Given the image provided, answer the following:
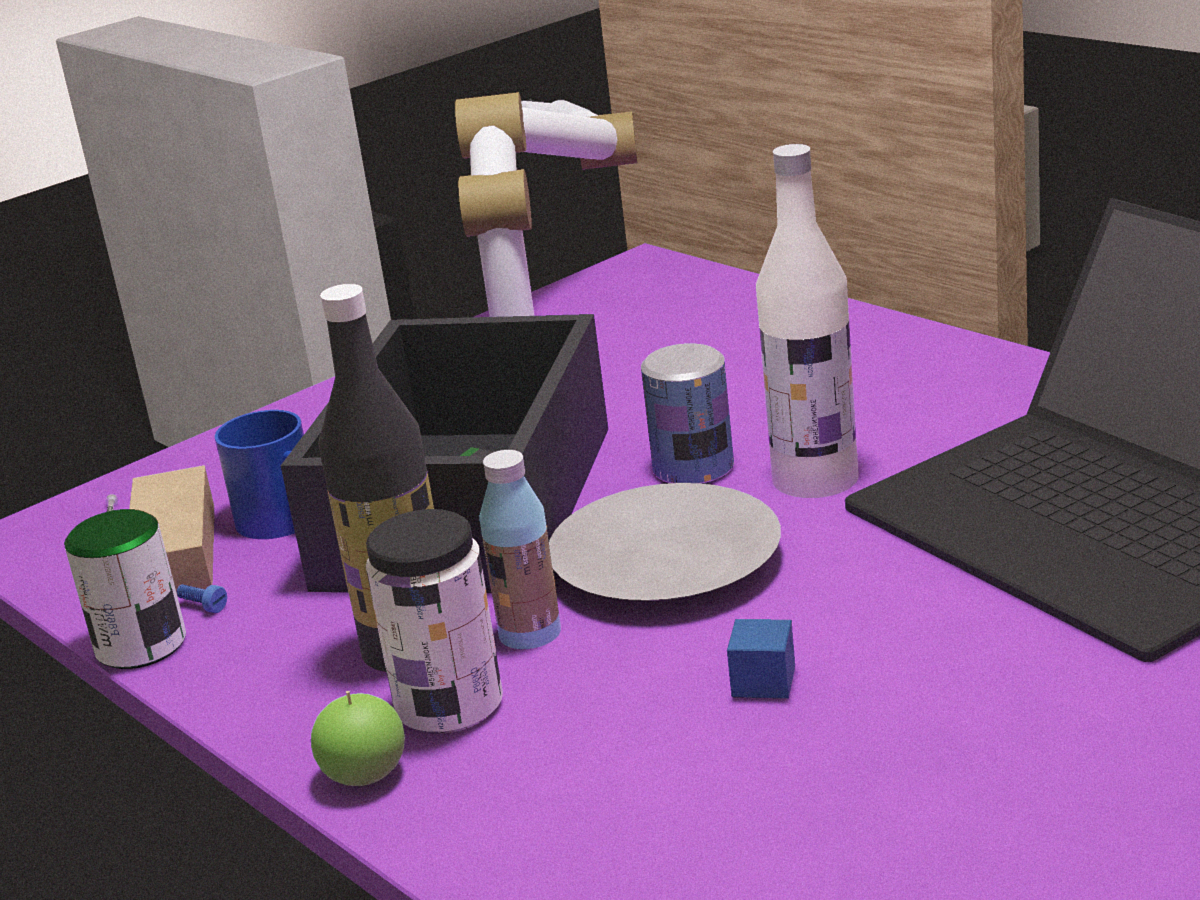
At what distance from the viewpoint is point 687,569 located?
1.506 m

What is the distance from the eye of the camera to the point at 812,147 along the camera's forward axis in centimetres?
263.4

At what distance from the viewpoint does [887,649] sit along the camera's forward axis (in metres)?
1.375

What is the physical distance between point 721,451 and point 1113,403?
0.342m

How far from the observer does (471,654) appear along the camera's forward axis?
4.327 ft

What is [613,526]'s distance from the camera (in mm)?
1572

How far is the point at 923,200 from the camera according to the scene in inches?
98.96

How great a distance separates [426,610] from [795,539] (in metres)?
0.378

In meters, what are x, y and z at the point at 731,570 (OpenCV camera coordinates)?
(0.106, 0.097, 1.490)

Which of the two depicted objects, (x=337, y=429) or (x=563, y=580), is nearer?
(x=337, y=429)

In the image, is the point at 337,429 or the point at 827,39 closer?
the point at 337,429

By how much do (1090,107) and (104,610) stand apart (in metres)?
4.665

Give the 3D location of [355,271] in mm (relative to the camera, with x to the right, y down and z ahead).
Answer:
(-462, -337, 3486)

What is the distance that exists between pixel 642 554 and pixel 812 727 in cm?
28.6

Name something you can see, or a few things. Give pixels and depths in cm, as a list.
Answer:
- jar [433, 620]: 129.5 cm
- cube [761, 658]: 132.0 cm

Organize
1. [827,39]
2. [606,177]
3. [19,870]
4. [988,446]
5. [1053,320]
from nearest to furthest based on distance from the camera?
[988,446] → [827,39] → [19,870] → [1053,320] → [606,177]

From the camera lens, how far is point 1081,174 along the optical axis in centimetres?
504.1

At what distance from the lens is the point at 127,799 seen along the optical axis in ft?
9.653
